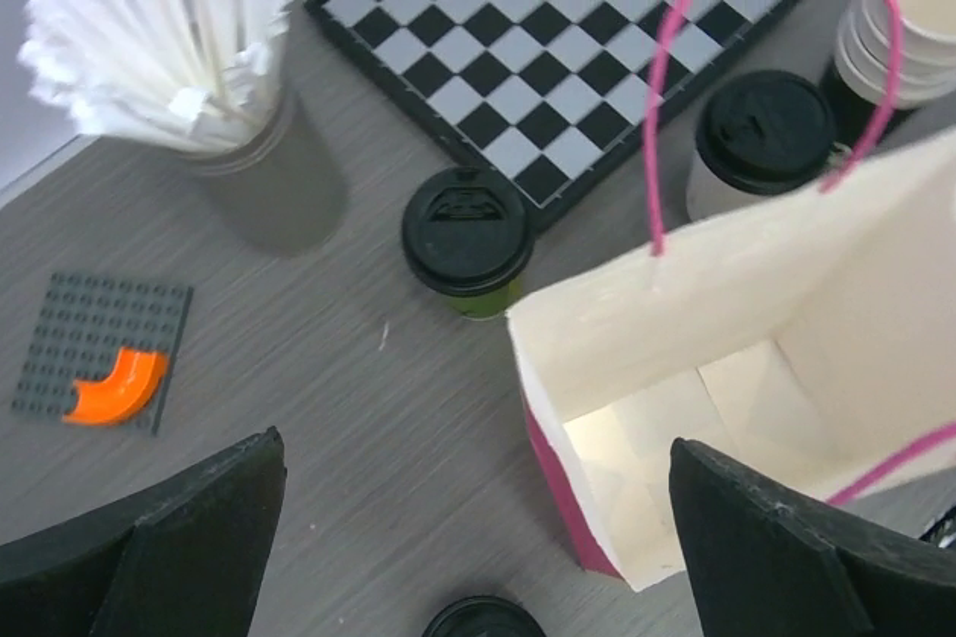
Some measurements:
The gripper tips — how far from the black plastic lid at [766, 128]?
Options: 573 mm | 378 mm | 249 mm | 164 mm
378 mm
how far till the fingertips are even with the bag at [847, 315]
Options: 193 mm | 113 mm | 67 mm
193 mm
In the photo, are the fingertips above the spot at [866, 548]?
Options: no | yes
yes
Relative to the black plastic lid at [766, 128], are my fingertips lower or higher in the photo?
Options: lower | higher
lower
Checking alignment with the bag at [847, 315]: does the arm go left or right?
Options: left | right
right
